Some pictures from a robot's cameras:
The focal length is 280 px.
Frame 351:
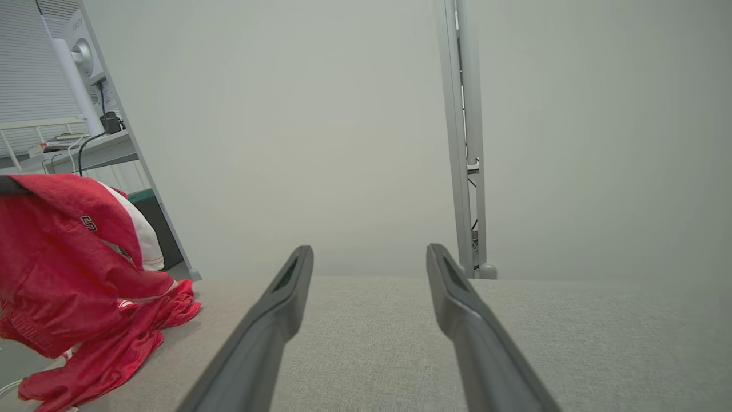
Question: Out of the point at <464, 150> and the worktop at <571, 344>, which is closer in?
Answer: The worktop at <571, 344>

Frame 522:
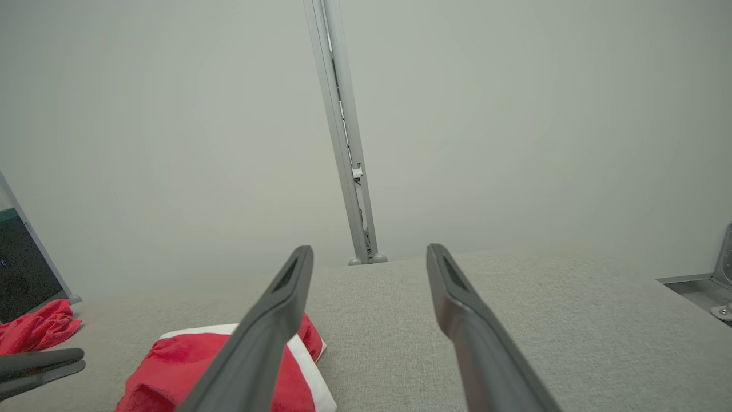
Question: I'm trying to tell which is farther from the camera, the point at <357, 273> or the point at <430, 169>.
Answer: The point at <430, 169>

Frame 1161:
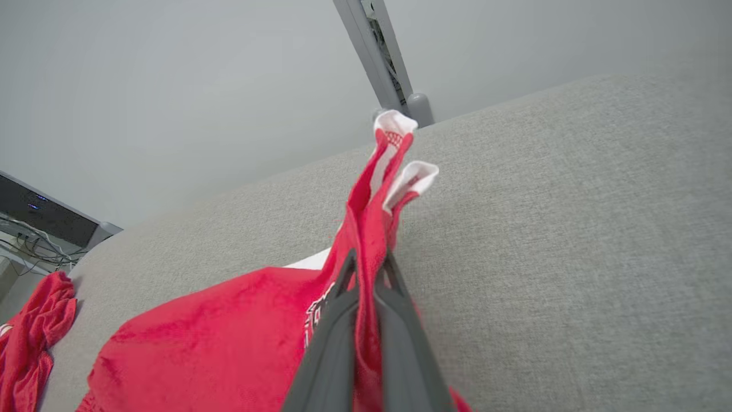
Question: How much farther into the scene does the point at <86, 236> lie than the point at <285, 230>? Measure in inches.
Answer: Around 41.0 in

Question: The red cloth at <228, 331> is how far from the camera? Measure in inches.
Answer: Around 7.7 in

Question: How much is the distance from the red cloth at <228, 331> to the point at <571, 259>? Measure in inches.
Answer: Around 8.8 in

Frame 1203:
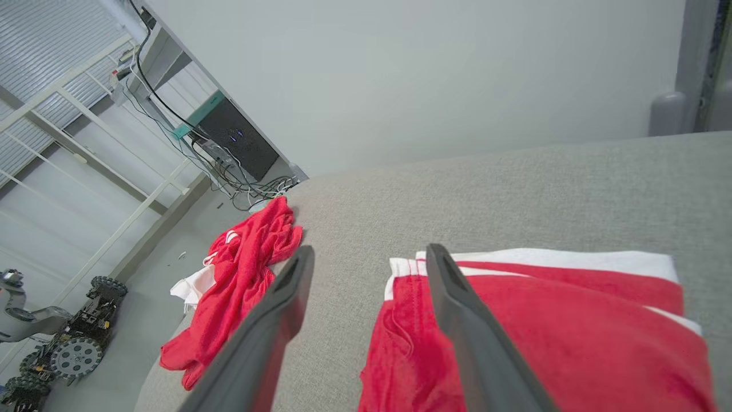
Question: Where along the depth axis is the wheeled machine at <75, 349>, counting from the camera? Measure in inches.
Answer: Around 45.6 in

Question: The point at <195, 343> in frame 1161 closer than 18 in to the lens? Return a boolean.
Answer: True

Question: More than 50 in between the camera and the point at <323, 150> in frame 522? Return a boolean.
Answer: False

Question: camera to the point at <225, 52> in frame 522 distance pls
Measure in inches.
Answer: Around 24.8 in

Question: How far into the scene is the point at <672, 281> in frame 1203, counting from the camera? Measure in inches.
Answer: Around 5.7 in

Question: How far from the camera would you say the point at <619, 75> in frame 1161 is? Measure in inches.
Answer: Around 8.7 in

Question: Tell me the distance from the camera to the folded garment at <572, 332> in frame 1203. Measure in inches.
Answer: Around 5.7 in

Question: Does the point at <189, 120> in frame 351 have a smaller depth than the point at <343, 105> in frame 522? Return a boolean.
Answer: False

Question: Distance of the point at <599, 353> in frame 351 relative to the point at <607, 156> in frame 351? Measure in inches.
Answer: Around 17.7 in

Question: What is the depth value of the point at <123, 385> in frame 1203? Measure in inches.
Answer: Around 42.4 in

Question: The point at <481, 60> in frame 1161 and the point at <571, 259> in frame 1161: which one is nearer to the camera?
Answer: The point at <571, 259> in frame 1161

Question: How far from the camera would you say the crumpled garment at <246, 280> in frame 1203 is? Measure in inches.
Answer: Around 13.4 in

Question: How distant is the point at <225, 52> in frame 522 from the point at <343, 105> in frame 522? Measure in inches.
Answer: Around 11.5 in

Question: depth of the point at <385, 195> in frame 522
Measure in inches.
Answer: Around 29.0 in

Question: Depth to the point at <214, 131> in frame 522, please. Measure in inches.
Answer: Around 27.1 in

